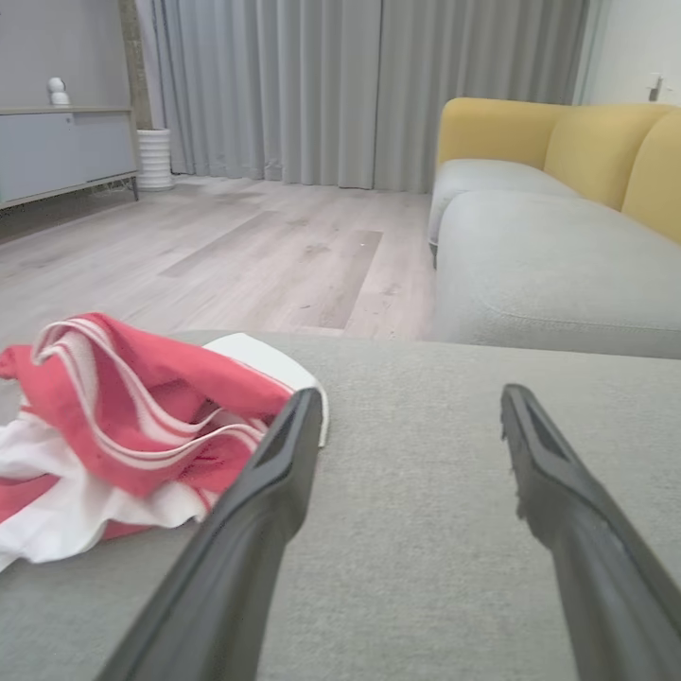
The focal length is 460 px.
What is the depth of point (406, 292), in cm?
167.1
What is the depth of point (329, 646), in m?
0.199
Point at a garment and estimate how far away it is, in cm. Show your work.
Position in the image: (120, 452)
Opposite edges: (76, 317), (141, 530)
Apparent span = sqrt((141 - 76)^2 + (530 - 317)^2) = 223 px
Physical span ≈ 11.5 cm
Depth = focal length * physical span / apparent span = 460 * 11.5 / 223 = 23.7 cm
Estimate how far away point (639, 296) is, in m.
0.710
